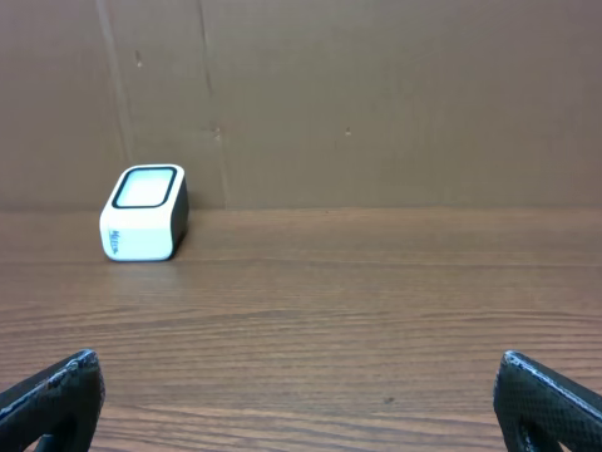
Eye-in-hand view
**Question:** Am I right that the small box at (144, 214) is wider than 5.4 centimetres? Write 1 for yes and 0 for no.
**Answer:** 1

